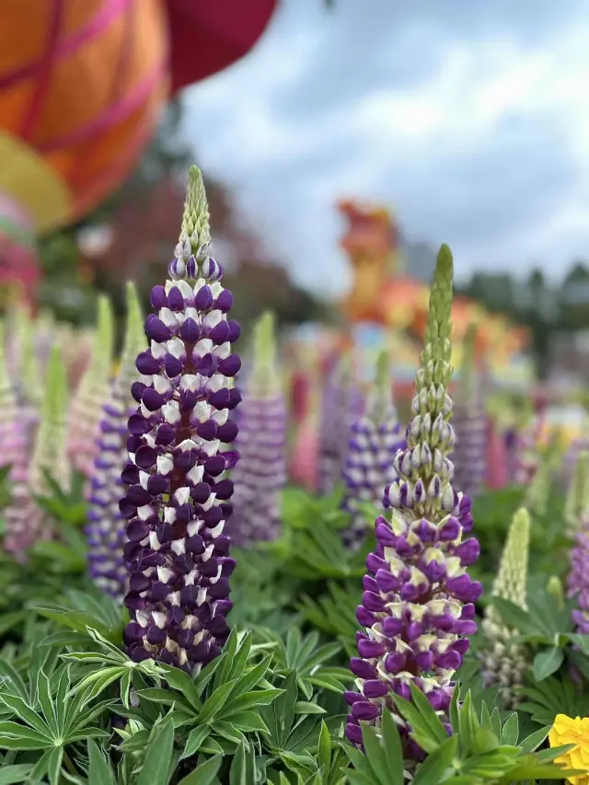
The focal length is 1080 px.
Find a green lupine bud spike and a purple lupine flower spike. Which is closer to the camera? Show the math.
Green lupine bud spike: at (494, 628), depth ≈ 81.9 cm
Purple lupine flower spike: at (419, 551), depth ≈ 63.9 cm
Comparison: 63.9 < 81.9
Closer: purple lupine flower spike
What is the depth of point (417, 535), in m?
0.638
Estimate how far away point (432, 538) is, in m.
0.637
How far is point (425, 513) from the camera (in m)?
0.641
